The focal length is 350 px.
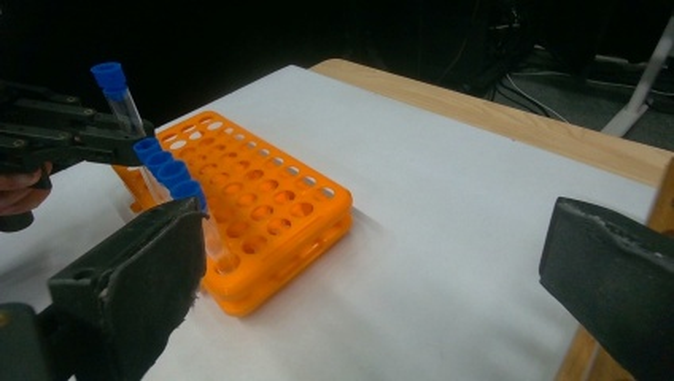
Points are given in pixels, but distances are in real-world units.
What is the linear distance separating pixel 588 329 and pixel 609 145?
40.1 cm

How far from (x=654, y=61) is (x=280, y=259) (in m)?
1.625

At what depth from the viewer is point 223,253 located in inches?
8.75

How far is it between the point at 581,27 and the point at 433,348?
168.0cm

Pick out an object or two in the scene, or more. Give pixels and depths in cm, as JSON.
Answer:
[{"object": "held tube", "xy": [120, 96], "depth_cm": 21.9}, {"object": "orange rack", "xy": [271, 197], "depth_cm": 28.0}]

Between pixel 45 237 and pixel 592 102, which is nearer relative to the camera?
pixel 45 237

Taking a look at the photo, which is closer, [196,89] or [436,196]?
[436,196]

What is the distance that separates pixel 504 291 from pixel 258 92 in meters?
0.446

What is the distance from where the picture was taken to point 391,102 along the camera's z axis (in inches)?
18.46

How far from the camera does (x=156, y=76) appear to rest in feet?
3.290

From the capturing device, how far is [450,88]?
5.122ft

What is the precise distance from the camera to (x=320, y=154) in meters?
0.399

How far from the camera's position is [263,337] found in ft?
0.800

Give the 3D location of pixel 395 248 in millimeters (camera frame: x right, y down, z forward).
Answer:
(49, 49, 287)

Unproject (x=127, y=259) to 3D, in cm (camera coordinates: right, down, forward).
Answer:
(-3.6, 1.2, 6.0)

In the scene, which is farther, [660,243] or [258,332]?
[258,332]

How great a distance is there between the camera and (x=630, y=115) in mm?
1345

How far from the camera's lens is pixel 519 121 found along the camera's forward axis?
0.433 meters
